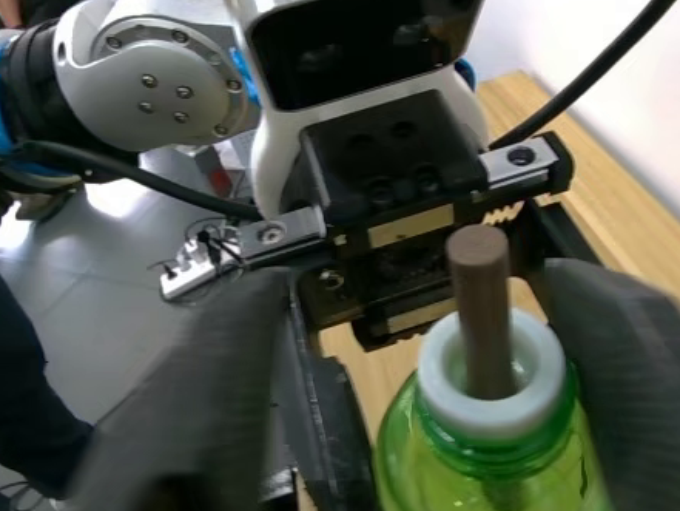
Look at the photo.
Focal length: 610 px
How much distance separates the camera from the spot at (340, 216) in metres? Answer in JSON.

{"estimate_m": 0.121}

Quick one: depth of the spot at (107, 148) in metres? Answer in JSON.

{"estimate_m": 0.248}

Compared with the spot at (409, 255), is the spot at (343, 6) closer to the camera? Answer in JSON.

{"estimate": true}

Is the spot at (349, 502) located more distant from the camera compared to the spot at (212, 351)? Answer in JSON.

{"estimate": true}

